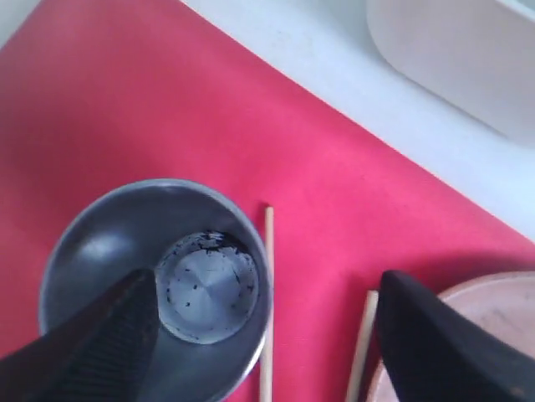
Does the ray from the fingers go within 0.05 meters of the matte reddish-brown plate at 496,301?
nope

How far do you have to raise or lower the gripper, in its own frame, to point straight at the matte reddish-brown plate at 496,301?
down: 4 centimeters

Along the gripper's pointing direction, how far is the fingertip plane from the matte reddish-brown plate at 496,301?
6 centimeters

